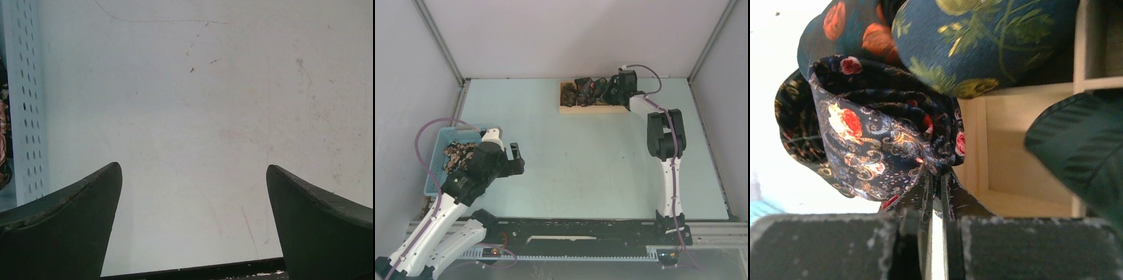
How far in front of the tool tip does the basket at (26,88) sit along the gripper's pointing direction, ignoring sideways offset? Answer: about 10.3 centimeters
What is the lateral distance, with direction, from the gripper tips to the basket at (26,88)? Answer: 15.5 centimeters left
